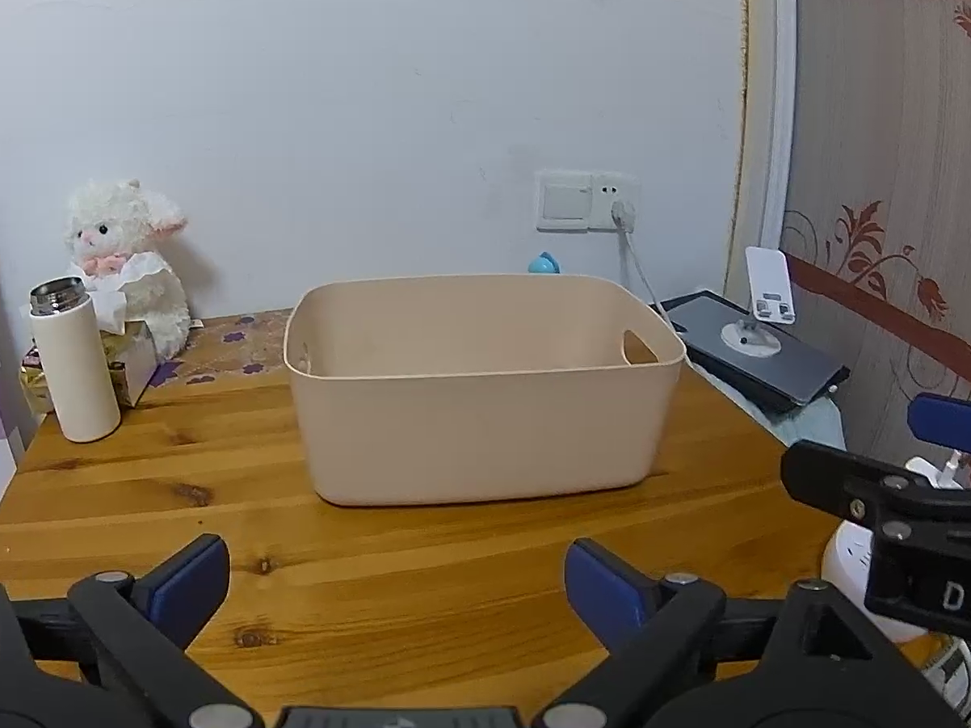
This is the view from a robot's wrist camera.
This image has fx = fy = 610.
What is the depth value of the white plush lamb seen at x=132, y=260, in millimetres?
The camera is 645 mm from the white plush lamb seen at x=132, y=260.
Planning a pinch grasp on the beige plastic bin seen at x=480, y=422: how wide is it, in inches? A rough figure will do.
Probably around 11 in.
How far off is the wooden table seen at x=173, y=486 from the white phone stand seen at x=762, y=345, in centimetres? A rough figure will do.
About 81 cm apart.
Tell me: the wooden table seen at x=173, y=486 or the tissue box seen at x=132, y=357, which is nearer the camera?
Looks like the wooden table.
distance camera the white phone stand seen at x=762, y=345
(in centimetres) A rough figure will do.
The white phone stand seen at x=762, y=345 sits about 79 cm away.
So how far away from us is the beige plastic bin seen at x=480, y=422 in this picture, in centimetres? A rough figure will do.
41 cm from the camera.
